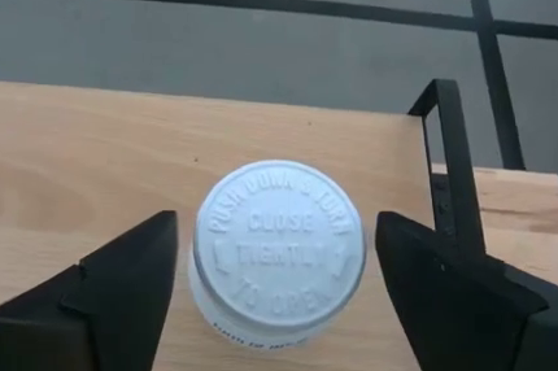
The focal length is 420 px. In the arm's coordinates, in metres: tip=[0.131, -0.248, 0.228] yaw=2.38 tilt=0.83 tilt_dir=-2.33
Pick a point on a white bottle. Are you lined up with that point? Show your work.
White bottle: pixel (275, 252)
Going straight down, the gripper lands at: (283, 225)
Gap right in the image: about -0.002 m
Gap up in the image: about -0.008 m
Image right, in the arm's axes = (cos(yaw), sin(yaw)) = (cos(2.38), sin(2.38)) = (-0.724, 0.690)
Image up, in the arm's axes = (-sin(yaw), cos(yaw)) = (-0.690, -0.724)
Move = gap right * image right + gap up * image up = -0.002 * (-0.724, 0.690) + (-0.008) * (-0.690, -0.724) = (0.007, 0.004) m
Goal = tip + move = (0.131, -0.248) + (0.007, 0.004) = (0.138, -0.244) m
Length of the move = sqrt(0.007^2 + 0.004^2) = 0.008 m
Lined up (within 0.02 m)? 0.008 < 0.02, so yes
